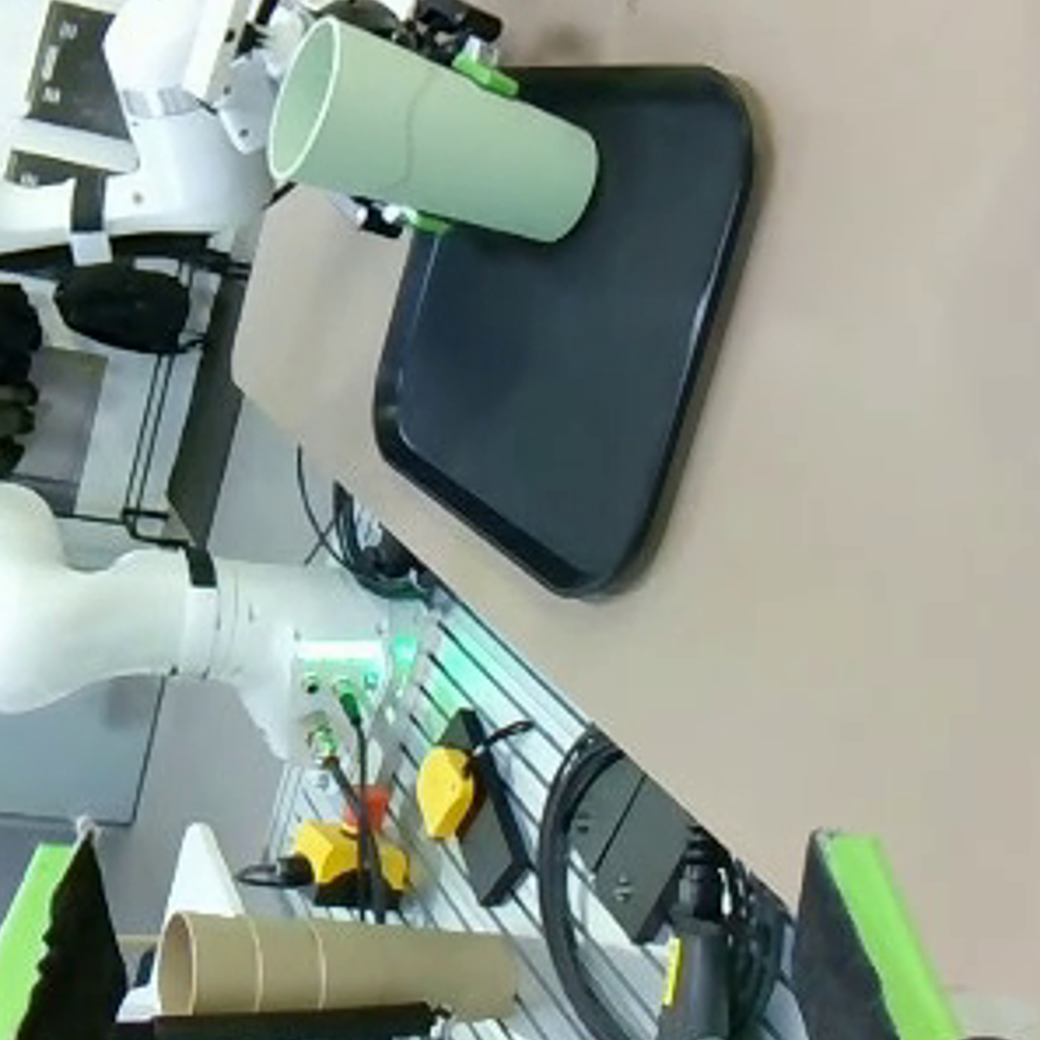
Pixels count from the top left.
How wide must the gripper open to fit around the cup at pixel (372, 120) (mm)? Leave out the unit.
74
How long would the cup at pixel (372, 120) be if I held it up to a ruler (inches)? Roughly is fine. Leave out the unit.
7
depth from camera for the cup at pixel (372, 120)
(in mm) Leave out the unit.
591
